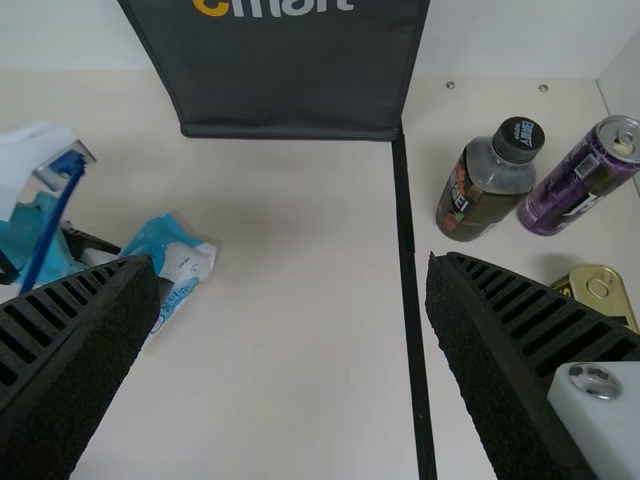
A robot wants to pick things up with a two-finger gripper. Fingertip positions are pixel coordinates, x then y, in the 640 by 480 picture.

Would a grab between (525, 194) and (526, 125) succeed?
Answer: Yes

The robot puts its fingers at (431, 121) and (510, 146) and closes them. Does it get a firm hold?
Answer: No

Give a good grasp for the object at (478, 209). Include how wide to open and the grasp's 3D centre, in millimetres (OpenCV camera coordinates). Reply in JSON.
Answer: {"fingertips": [[467, 140], [549, 163]], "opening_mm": 78, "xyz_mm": [177, -83, 370]}

